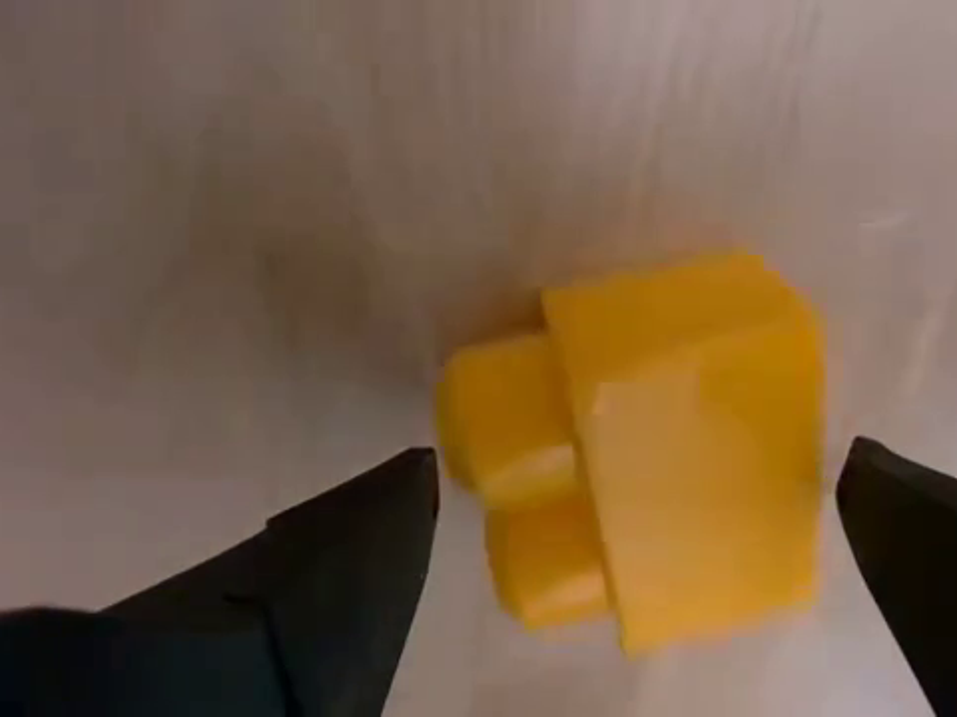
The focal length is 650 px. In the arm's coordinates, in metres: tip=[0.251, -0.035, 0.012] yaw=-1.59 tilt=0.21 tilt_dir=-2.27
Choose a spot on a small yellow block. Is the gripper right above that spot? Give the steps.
Small yellow block: pixel (543, 540)
Going straight down, the gripper lands at: (636, 470)
Gap right in the picture ~ -0.016 m
Gap up in the picture ~ -0.014 m
Picture right, in the arm's axes = (cos(yaw), sin(yaw)) = (cos(-1.59), sin(-1.59)) = (-0.019, -1.000)
Picture up, in the arm's axes = (-sin(yaw), cos(yaw)) = (1.000, -0.019)
Move = gap right * picture right + gap up * picture up = -0.016 * (-0.019, -1.000) + (-0.014) * (1.000, -0.019) = (-0.014, 0.016) m
New position = tip + move = (0.251, -0.035) + (-0.014, 0.016) = (0.237, -0.019) m
Length of the move = sqrt((-0.014)**2 + 0.016**2) = 0.021 m
Lined up (within 0.02 m)? 0.021 >= 0.02, so no
